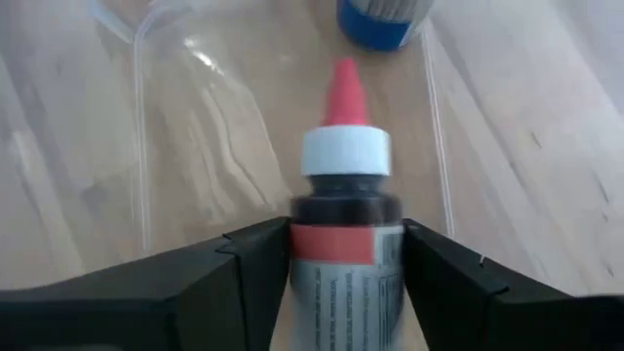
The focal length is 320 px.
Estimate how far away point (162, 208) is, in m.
0.13
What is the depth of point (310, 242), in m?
0.09
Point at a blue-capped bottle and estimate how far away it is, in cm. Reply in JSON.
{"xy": [380, 20], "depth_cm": 11.0}
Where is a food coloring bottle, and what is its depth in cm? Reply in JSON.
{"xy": [346, 209], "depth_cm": 8.6}
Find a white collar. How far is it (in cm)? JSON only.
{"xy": [346, 152], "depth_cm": 9.0}
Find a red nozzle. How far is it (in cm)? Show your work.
Position in the image: (343, 93)
Edge pixels: (328, 92), (363, 91)
Size in pixels = √((363 - 328)² + (92 - 91)²) = 35 px
Actual size ≈ 1.1 cm
Depth = focal length × actual size / size in pixels = 320 × 1.1 / 35 = 10.1 cm
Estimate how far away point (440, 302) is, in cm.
7.7
